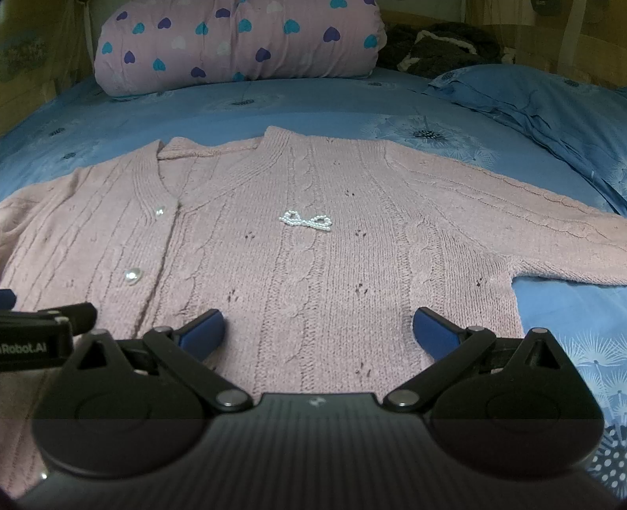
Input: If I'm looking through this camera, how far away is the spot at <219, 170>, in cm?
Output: About 27.2cm from the camera.
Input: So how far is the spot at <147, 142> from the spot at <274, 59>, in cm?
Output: 45.5cm or so.
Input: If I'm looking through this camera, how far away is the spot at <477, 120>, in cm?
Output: Approximately 43.9cm.
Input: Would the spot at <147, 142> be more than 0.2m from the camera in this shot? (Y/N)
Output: Y.
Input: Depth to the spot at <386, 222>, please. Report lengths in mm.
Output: Depth: 198mm.
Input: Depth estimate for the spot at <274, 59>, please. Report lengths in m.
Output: 0.627m, roughly.
